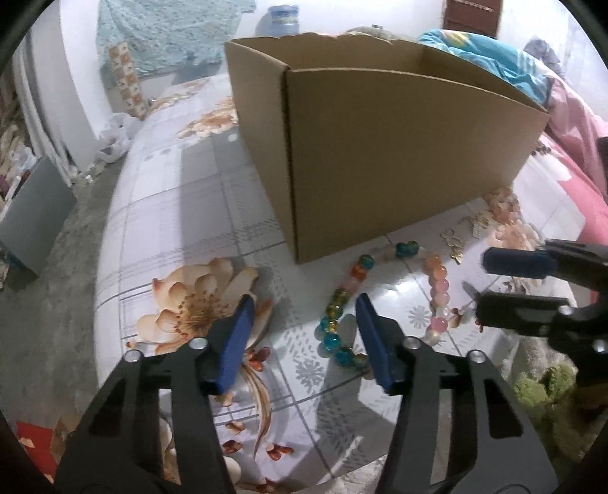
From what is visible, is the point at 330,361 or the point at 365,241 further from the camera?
the point at 365,241

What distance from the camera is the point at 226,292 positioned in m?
0.137

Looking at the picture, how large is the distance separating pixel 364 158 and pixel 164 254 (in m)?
0.150

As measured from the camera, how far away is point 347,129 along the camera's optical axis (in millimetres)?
78

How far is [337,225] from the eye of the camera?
0.418ft

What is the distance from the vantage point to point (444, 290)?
5.40 inches

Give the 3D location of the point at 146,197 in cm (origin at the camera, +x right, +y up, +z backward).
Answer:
(-15.8, 4.5, -18.8)

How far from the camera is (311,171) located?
90 millimetres

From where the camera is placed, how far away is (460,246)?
158 millimetres

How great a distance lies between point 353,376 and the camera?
0.110 metres

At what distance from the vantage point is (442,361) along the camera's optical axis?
65mm

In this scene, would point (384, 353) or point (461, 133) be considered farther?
point (461, 133)

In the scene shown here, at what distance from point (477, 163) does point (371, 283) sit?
11.9 centimetres

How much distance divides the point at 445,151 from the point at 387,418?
0.490ft

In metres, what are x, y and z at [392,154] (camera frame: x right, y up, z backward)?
(0.039, 0.040, -0.096)

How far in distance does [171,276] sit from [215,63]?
2.072 meters
